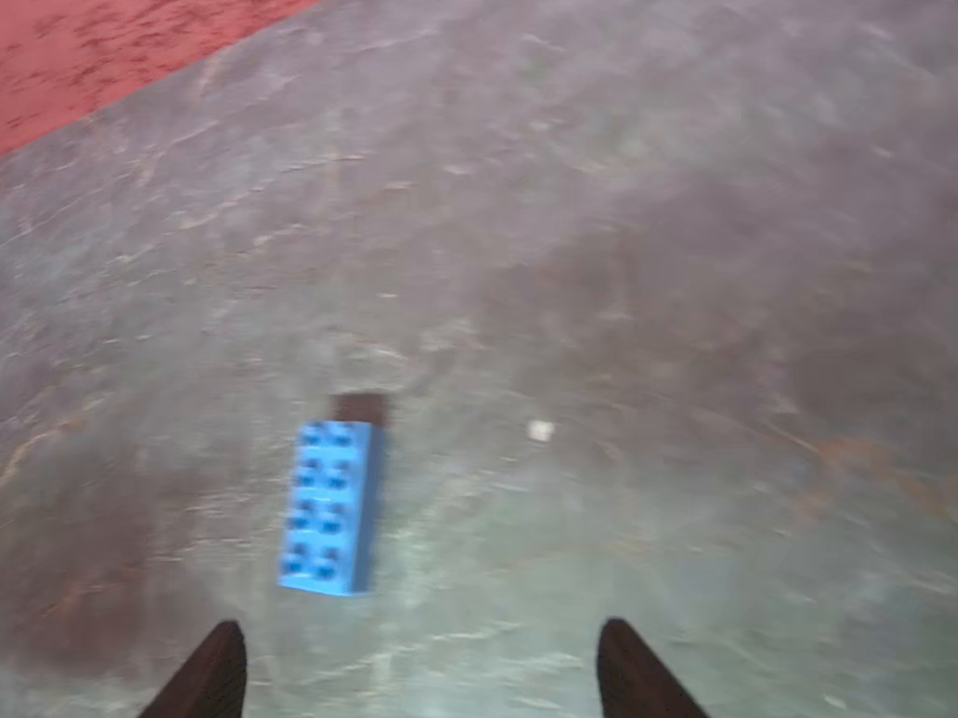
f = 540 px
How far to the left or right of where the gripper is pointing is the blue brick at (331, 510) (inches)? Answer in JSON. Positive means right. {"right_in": -1.5}
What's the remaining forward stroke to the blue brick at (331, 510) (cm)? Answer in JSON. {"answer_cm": 10.7}
